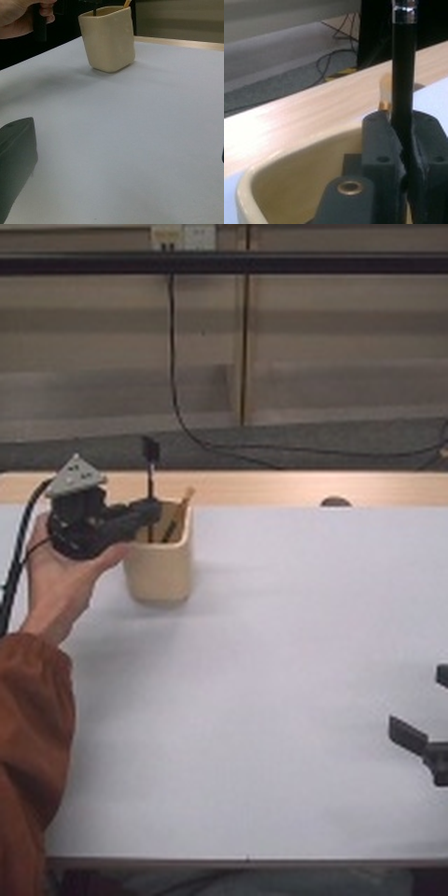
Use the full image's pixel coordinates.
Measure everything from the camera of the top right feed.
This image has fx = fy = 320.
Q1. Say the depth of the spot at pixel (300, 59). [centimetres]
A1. 182.6 cm

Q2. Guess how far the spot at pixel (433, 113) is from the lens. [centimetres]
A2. 35.5 cm

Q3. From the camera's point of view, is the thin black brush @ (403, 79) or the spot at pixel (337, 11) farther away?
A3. The spot at pixel (337, 11)

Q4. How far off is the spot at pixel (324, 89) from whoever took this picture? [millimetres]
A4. 419 mm

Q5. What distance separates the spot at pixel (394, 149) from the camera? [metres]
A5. 0.082 m

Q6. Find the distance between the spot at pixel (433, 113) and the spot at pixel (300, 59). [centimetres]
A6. 153.1 cm

